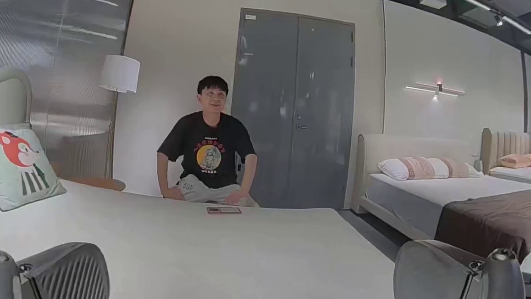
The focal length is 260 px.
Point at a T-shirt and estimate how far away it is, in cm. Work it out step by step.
Position in the image: (209, 149)
Opposite edges: (174, 126), (234, 163)
Size in the image = sqrt((234 - 174)^2 + (163 - 126)^2) = 70 px
Physical size ≈ 46.7 cm
Distance from the camera = focal length * physical size / size in the image = 260 * 46.7 / 70 = 173.5 cm
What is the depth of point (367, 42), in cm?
306.0
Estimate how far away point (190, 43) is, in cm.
289.2
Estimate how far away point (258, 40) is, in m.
2.956
